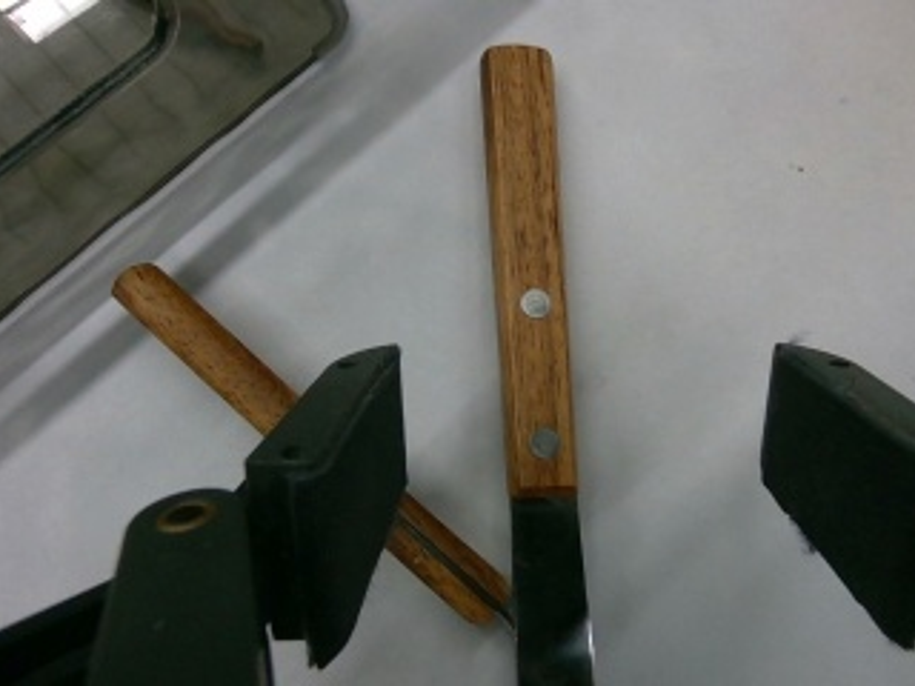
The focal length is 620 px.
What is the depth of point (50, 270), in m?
0.13
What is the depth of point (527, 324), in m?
0.12
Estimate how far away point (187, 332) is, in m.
0.12
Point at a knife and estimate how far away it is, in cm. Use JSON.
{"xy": [516, 64], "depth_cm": 13.5}
